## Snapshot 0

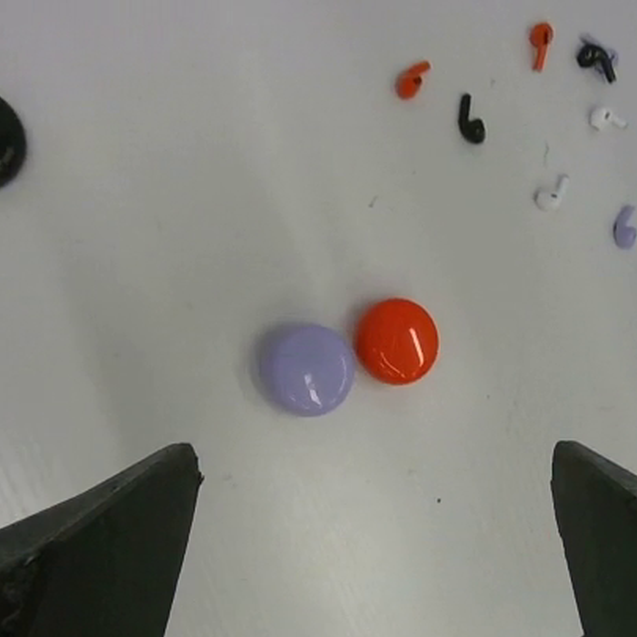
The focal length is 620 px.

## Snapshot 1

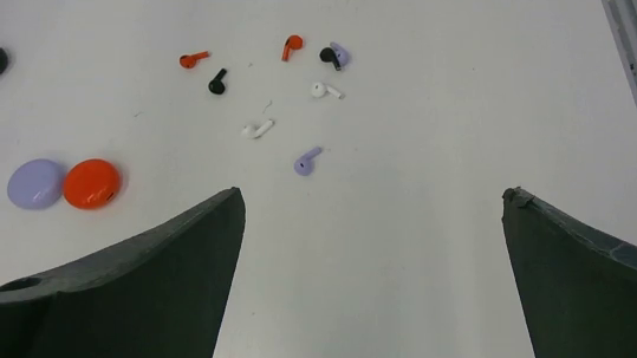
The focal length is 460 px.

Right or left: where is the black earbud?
Left
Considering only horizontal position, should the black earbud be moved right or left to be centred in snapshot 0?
Left
